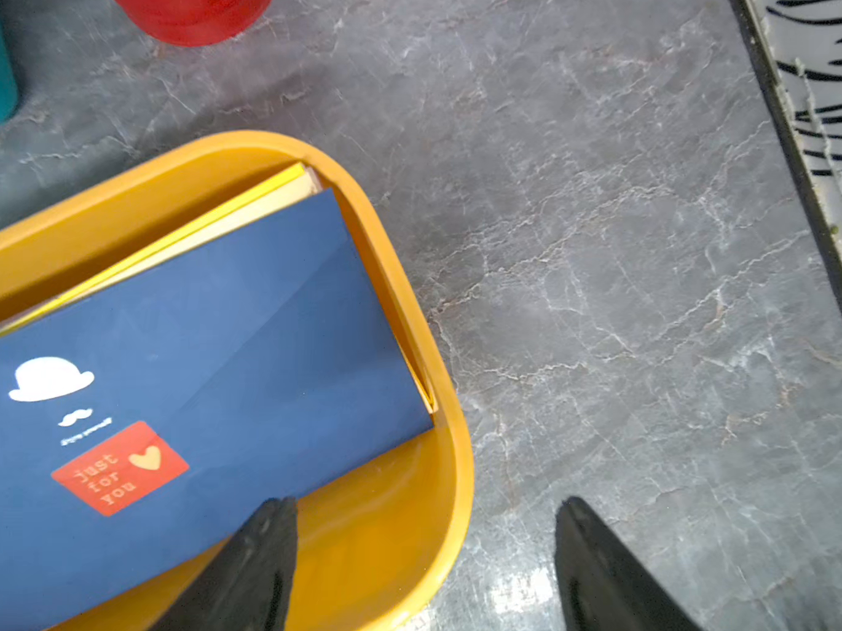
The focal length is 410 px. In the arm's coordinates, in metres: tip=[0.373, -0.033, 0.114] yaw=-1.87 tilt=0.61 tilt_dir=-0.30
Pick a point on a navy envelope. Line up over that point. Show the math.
Navy envelope: at (203, 339)
Where the gripper would land: (426, 436)
Offset right in the image: about -0.078 m
Offset up in the image: about 0.039 m
Image right, in the arm's axes = (cos(yaw), sin(yaw)) = (cos(-1.87), sin(-1.87)) = (-0.295, -0.956)
Image up, in the arm's axes = (-sin(yaw), cos(yaw)) = (0.956, -0.295)
Move = offset right * image right + offset up * image up = -0.078 * (-0.295, -0.956) + 0.039 * (0.956, -0.295) = (0.060, 0.063) m
New position = tip + move = (0.373, -0.033) + (0.060, 0.063) = (0.433, 0.030) m
Length of the move = sqrt(0.060^2 + 0.063^2) = 0.087 m
Already lined up (within 0.02 m)? 0.087 >= 0.02, so no
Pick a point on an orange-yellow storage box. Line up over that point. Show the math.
Orange-yellow storage box: at (452, 415)
Where the gripper would land: (426, 436)
Offset right in the image: about 0.008 m
Offset up in the image: about 0.016 m
Image right, in the arm's axes = (cos(yaw), sin(yaw)) = (cos(-1.87), sin(-1.87)) = (-0.295, -0.956)
Image up, in the arm's axes = (-sin(yaw), cos(yaw)) = (0.956, -0.295)
Move = offset right * image right + offset up * image up = 0.008 * (-0.295, -0.956) + 0.016 * (0.956, -0.295) = (0.013, -0.012) m
New position = tip + move = (0.373, -0.033) + (0.013, -0.012) = (0.386, -0.045) m
Length of the move = sqrt(0.013^2 + (-0.012)^2) = 0.018 m
Already lined up (within 0.02 m)? 0.018 < 0.02, so yes
